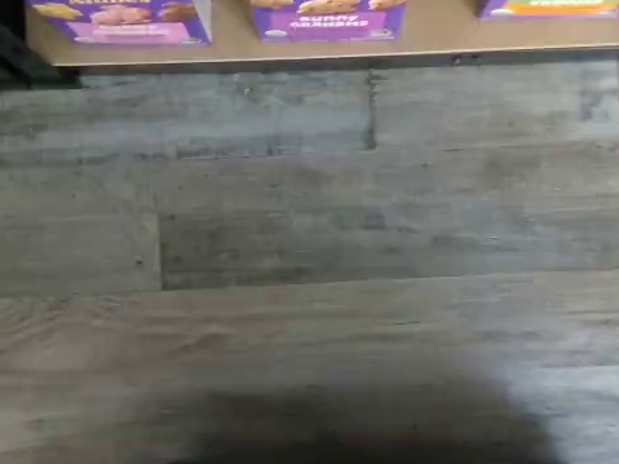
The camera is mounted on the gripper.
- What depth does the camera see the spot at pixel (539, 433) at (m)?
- around 0.818 m
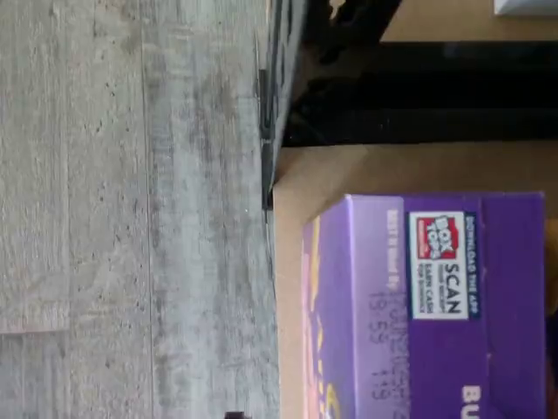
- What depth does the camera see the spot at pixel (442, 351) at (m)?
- around 0.120 m
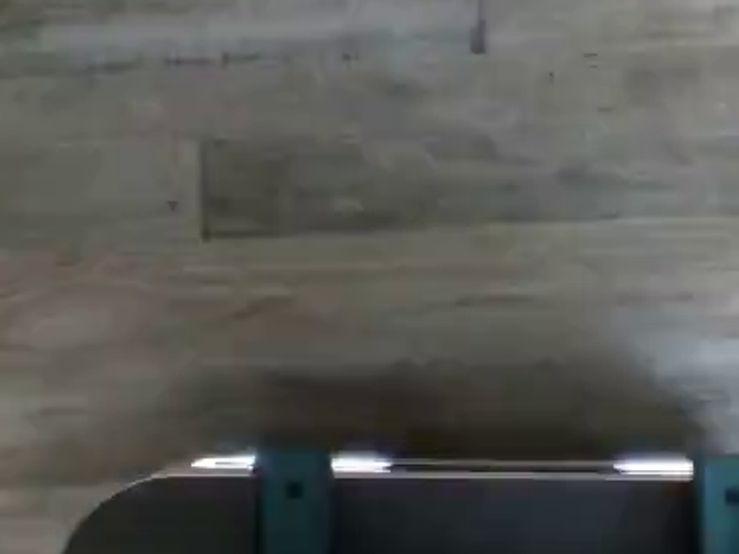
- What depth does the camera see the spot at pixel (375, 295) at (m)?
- around 0.989 m
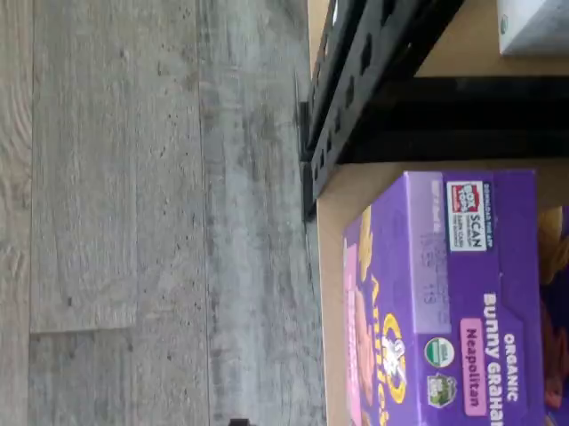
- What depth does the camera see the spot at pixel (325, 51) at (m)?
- around 0.321 m
